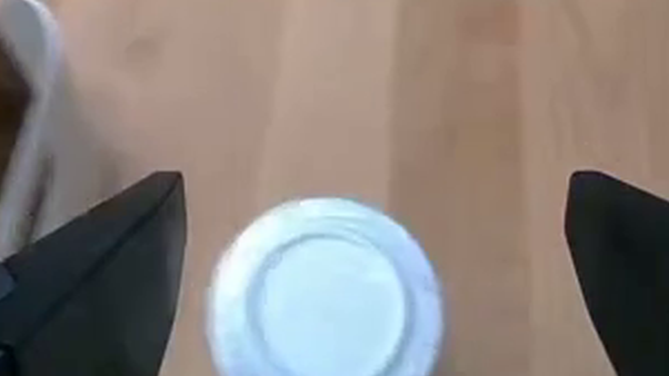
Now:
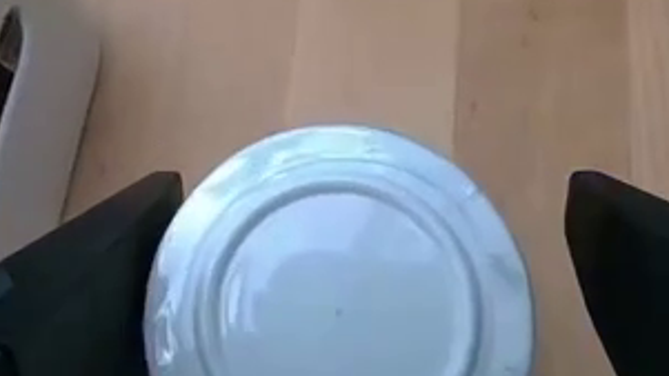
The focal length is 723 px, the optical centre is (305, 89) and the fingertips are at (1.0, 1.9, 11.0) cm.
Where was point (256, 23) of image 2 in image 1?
[232, 141]
